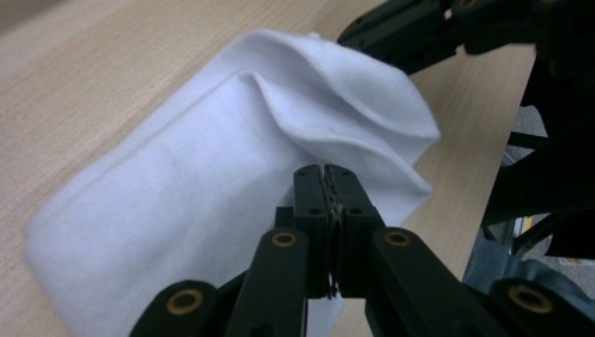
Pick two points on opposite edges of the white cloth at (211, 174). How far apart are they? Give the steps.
Physical span ≈ 12.6 cm
Opposite edges: (25, 250), (417, 91)
Span in the image = √((417 − 25)² + (250 − 91)²) = 423 px
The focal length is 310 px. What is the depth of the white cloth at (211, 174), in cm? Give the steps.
Distance = focal length × physical span ÷ span in the image = 310 × 12.6 ÷ 423 = 9.2 cm
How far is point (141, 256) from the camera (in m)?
0.083
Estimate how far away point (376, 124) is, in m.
0.097
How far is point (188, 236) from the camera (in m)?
0.085
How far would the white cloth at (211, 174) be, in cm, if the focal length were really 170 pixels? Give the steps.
Distance = focal length × physical span ÷ span in the image = 170 × 12.6 ÷ 423 = 5.1 cm
